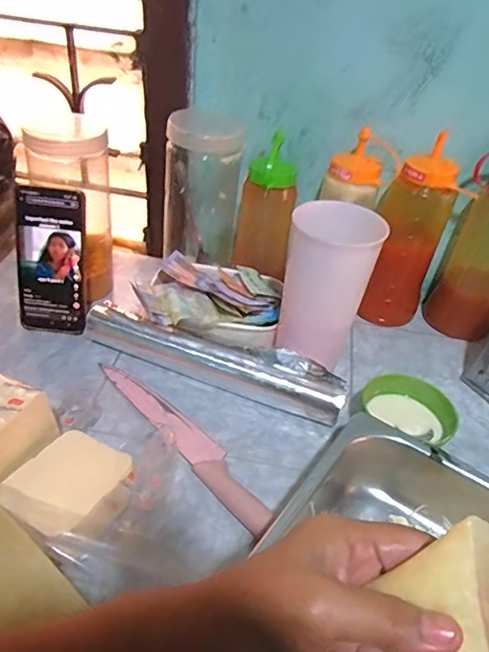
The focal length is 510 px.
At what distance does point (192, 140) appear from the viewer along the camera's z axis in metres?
0.59

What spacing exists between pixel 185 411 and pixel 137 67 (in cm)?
48.7

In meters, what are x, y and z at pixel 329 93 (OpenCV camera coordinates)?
(0.099, -0.270, 0.619)

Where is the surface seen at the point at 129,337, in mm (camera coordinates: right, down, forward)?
(-133, 14, 578)

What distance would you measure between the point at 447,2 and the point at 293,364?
398mm

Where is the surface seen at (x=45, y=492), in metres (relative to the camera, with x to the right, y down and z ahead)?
(-0.159, 0.133, 0.388)

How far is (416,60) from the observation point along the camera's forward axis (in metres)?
0.58

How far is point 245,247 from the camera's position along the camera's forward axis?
707mm

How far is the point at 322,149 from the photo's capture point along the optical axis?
0.65 m

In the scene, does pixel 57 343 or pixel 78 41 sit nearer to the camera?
pixel 57 343

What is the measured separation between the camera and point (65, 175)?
0.72 m

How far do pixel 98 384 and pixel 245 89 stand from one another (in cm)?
39.4

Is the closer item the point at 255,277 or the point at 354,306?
the point at 354,306

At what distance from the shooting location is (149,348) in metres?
0.58

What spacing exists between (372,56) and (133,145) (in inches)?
14.30

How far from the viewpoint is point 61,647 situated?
9.21 inches

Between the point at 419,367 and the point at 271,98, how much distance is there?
14.69 inches

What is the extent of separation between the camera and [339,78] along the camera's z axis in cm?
60.8

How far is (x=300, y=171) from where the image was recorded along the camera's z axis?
66.5cm

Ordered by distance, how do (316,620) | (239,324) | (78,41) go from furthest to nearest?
1. (78,41)
2. (239,324)
3. (316,620)

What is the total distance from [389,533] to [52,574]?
10.18 inches

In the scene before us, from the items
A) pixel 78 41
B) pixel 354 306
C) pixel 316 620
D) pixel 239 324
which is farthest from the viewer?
pixel 78 41
